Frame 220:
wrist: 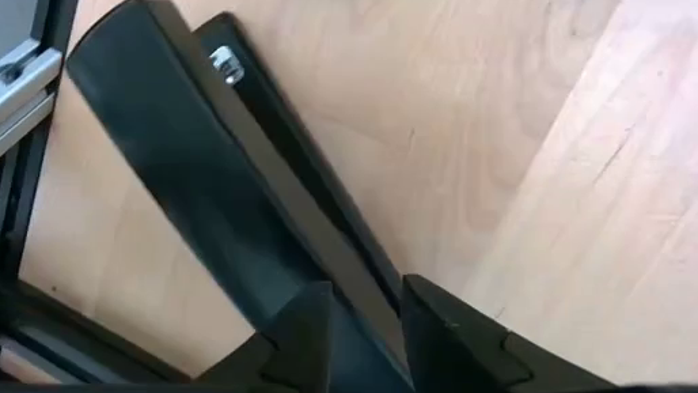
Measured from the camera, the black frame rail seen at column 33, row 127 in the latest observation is 17.8 cm away.
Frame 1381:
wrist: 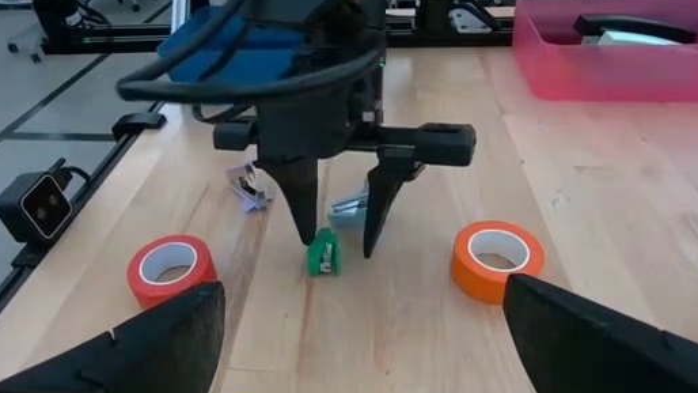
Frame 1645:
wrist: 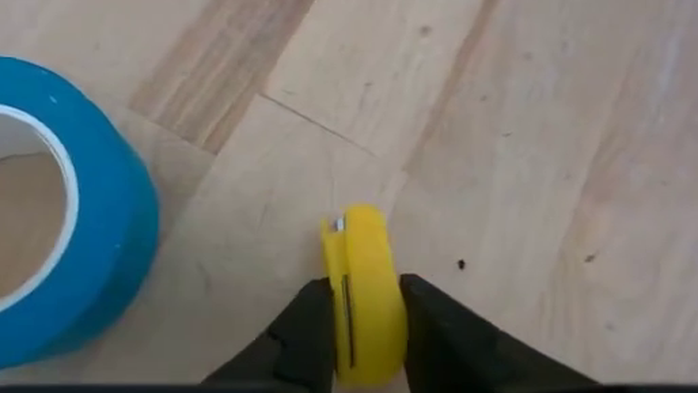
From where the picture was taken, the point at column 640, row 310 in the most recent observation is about 12.3 cm away.
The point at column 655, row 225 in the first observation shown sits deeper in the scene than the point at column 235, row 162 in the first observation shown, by 3.8 cm.
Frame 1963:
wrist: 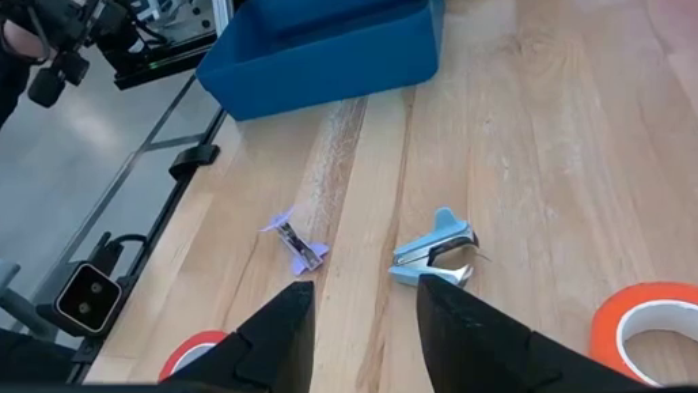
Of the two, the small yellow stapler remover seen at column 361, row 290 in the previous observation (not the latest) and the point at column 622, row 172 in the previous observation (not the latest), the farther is the point at column 622, row 172 in the previous observation (not the latest).
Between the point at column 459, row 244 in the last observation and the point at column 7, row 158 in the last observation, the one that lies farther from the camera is the point at column 7, row 158 in the last observation.
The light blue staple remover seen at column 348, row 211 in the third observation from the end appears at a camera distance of 36.2 cm.
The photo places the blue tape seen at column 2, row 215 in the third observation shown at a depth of 9.7 cm.
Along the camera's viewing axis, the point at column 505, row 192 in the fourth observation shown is 30.0 cm out.
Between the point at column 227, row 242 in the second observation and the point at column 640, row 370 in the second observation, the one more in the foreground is the point at column 640, row 370 in the second observation.
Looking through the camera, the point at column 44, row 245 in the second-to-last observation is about 9.8 cm away.
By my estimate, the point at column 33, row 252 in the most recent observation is 205.2 cm from the camera.
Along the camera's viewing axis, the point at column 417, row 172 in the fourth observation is 34.3 cm out.
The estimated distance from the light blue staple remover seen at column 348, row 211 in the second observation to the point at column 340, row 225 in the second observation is 1.5 cm.
